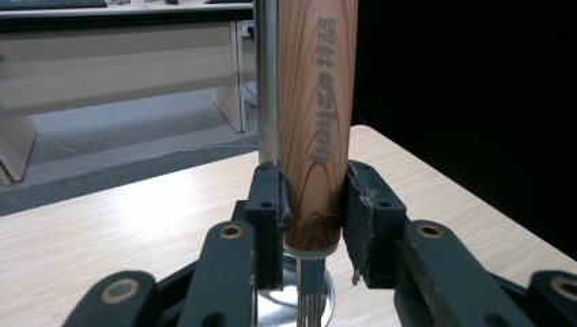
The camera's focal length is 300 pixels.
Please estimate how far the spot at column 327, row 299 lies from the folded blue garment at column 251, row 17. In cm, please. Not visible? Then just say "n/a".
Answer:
n/a
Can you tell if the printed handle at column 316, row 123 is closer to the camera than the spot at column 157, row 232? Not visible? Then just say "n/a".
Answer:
yep
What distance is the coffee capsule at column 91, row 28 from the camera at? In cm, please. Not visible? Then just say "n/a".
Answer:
n/a
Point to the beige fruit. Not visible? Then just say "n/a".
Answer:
n/a
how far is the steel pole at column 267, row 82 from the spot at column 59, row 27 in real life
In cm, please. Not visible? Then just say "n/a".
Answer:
111.6cm
